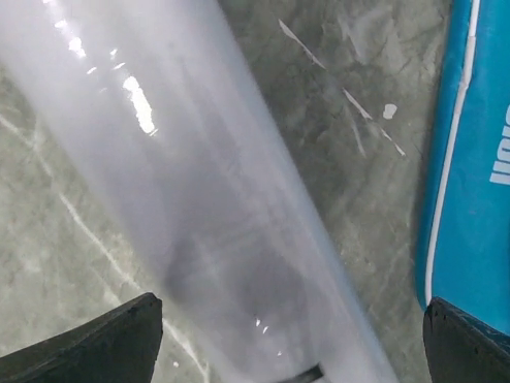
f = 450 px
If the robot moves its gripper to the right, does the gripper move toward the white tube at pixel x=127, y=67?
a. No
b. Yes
a.
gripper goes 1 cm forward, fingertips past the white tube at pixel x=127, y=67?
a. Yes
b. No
b.
